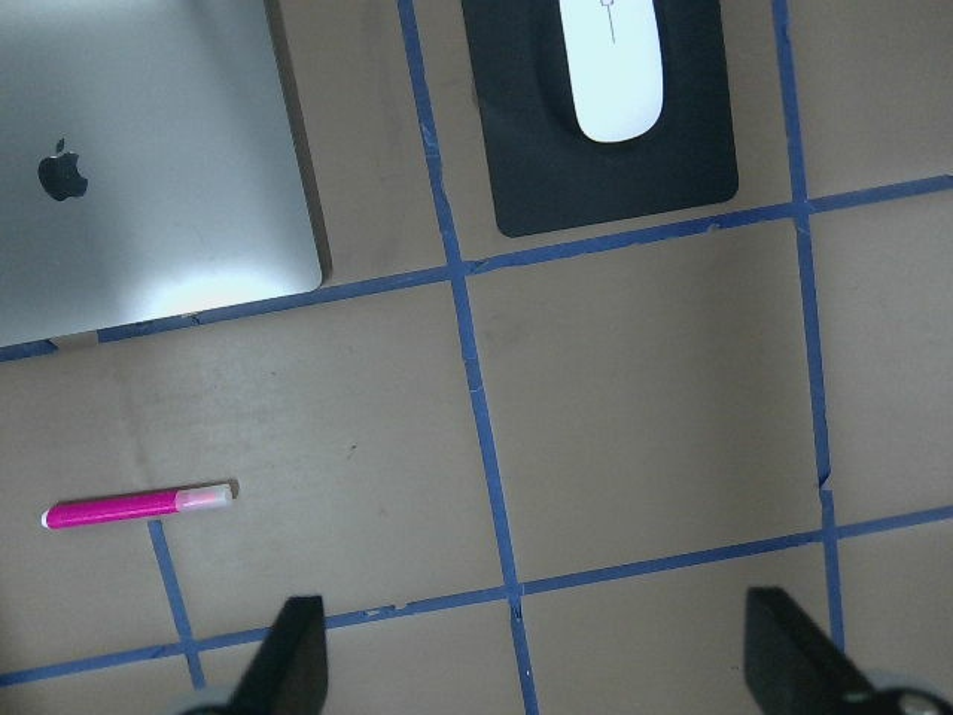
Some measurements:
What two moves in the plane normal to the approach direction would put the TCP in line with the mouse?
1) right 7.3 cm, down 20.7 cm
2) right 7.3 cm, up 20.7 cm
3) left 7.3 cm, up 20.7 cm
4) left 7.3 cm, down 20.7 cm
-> 2
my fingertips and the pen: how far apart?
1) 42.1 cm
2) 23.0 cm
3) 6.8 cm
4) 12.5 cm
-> 1
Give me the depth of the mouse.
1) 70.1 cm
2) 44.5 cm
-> 2
